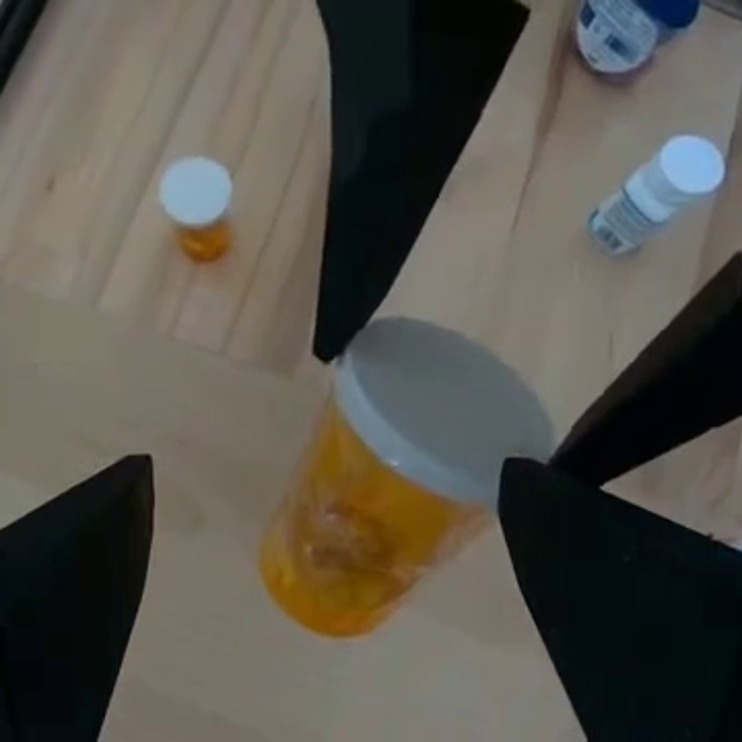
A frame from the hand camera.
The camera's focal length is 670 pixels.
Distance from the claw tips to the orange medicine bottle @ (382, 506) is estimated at 24 mm.
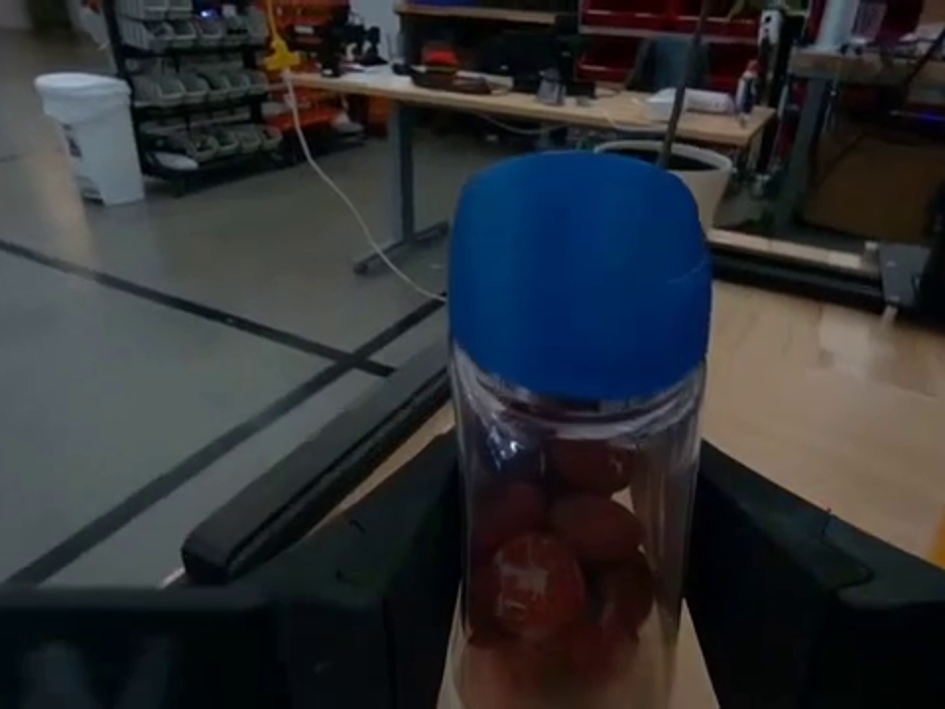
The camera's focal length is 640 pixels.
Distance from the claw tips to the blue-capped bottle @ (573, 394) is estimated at 34 mm.
